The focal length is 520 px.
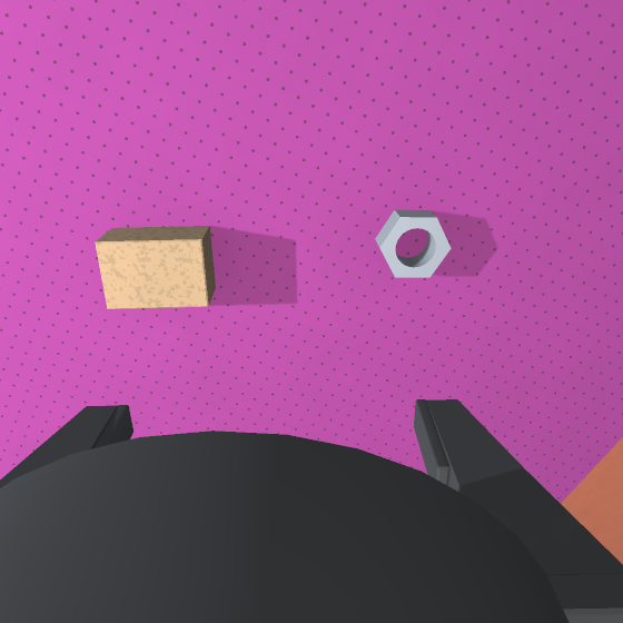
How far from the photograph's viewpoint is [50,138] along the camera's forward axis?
30.8cm

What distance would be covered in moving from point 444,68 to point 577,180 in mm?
112

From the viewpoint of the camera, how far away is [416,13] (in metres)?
0.289

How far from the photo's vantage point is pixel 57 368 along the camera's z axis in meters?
0.369

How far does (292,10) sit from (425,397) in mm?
270

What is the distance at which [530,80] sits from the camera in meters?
0.304

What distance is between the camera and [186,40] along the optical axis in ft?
0.951

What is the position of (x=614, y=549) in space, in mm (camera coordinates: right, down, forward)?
(894, 701, 1535)

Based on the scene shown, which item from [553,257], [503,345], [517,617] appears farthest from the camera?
[503,345]

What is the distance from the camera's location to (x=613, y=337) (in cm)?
37.4

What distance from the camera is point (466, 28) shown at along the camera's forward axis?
0.292 meters

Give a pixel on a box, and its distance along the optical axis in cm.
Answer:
(157, 267), 30.7 cm

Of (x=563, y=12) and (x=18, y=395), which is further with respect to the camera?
(x=18, y=395)

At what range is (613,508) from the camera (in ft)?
4.830

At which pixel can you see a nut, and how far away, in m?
[423, 258], 0.334 m

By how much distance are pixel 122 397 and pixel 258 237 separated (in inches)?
6.22

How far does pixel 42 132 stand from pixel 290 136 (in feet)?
0.479

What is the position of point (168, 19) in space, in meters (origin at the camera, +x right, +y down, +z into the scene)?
(-0.078, -0.160, 0.286)

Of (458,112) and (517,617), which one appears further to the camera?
(458,112)
